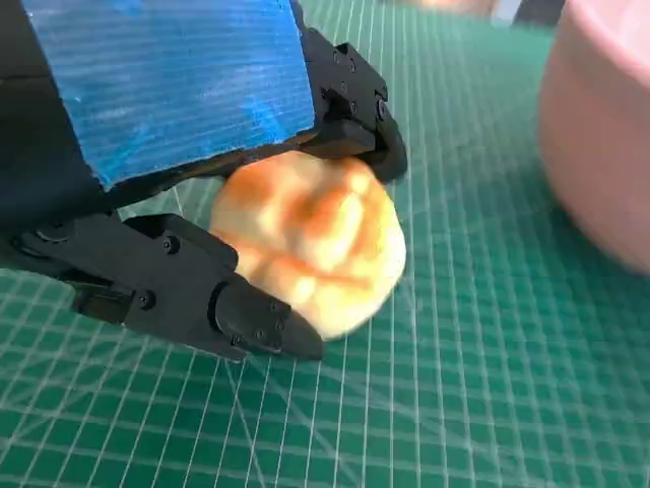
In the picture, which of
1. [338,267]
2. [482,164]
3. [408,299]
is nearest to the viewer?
[338,267]

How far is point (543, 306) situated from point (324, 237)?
12.3cm

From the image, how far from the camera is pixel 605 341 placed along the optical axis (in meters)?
0.179

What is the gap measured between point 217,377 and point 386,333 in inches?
2.73

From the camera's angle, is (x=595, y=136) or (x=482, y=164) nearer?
(x=595, y=136)

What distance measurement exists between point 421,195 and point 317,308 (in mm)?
122

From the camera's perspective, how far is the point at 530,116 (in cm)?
29.0

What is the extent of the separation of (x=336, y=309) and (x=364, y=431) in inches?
1.95

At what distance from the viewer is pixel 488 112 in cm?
28.5

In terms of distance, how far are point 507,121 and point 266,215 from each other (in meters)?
0.227

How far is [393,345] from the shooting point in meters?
0.164

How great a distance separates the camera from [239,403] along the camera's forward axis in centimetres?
14.2

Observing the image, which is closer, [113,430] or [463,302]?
[113,430]

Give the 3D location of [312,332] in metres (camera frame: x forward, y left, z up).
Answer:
(0.127, 0.004, -0.027)

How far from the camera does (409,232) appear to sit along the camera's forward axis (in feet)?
0.669

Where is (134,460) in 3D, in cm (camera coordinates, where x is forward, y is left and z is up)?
(12.7, 6.1, -6.9)

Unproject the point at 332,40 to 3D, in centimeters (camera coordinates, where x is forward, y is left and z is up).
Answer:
(32.2, -0.7, 16.8)

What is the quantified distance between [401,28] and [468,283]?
0.872ft

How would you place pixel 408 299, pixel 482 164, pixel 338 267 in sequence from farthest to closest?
pixel 482 164
pixel 408 299
pixel 338 267

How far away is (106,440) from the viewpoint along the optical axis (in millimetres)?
130

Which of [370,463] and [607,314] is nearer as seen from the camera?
[370,463]

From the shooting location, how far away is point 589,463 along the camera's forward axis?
0.145 m

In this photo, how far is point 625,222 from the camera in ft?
0.554
